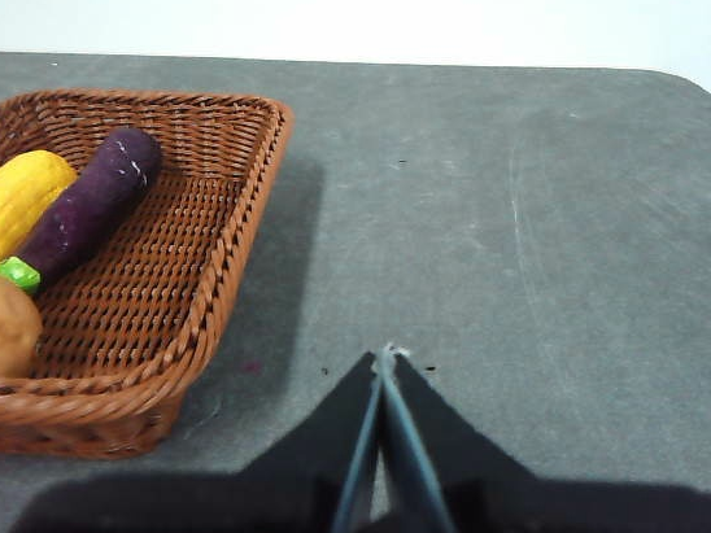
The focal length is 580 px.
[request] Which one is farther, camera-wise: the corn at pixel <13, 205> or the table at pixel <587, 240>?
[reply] My answer is the table.
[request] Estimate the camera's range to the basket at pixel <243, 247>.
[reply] The basket at pixel <243, 247> sits about 11.0 in away.
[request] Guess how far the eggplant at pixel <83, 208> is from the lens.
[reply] About 12.7 in.
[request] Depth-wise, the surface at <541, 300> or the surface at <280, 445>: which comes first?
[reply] The surface at <280, 445> is closest.
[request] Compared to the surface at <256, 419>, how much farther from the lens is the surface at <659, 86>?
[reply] Looks like 16.0 in.
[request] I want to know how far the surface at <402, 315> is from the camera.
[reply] About 12.9 in from the camera.
